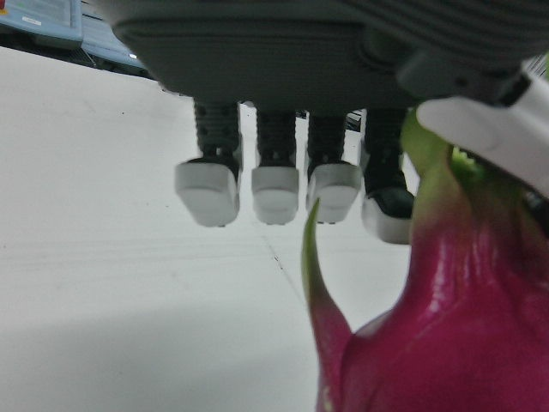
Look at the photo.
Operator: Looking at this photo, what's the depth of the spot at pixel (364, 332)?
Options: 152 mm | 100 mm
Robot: 100 mm
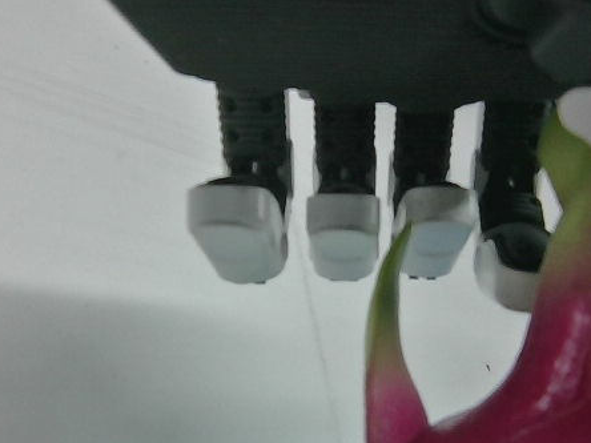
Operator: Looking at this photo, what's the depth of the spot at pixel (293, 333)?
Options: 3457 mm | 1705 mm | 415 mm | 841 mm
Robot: 415 mm
